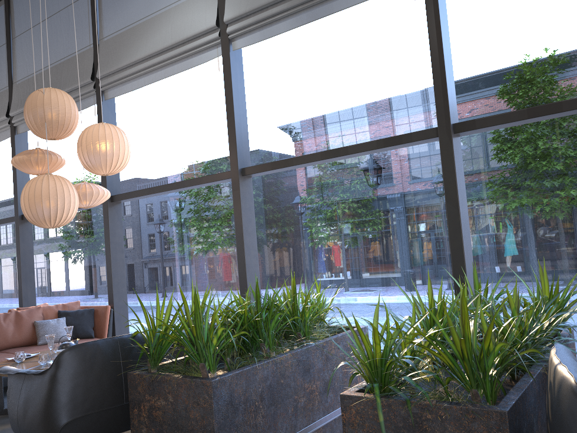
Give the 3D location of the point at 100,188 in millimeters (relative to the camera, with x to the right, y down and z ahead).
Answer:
(-1804, -272, 5010)

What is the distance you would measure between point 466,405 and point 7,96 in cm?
776

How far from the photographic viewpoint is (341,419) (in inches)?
148

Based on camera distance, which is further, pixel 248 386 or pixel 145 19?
pixel 145 19

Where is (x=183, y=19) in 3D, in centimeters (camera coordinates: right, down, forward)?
(-110, -207, 549)

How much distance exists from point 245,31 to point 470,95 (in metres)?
17.5

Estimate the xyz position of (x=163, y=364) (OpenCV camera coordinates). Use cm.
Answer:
(-74, 88, 308)

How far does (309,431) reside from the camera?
3417mm

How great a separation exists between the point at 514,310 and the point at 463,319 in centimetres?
62

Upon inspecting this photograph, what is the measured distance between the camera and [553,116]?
3585 mm

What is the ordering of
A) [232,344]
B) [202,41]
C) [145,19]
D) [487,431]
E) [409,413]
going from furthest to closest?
[145,19], [202,41], [232,344], [409,413], [487,431]

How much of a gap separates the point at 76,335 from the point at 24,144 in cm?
328

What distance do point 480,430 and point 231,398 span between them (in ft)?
4.52

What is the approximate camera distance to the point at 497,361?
7.31ft

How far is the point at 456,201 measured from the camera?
3.83m

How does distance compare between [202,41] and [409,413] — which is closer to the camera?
[409,413]

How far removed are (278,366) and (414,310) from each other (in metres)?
1.00

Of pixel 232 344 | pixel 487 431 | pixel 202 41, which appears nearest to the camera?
pixel 487 431

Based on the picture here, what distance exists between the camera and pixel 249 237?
5068 mm

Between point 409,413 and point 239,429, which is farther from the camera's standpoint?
point 239,429

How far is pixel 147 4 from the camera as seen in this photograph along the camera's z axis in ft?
19.2

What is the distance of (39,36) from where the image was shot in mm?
7172

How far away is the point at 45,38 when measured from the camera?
7081mm
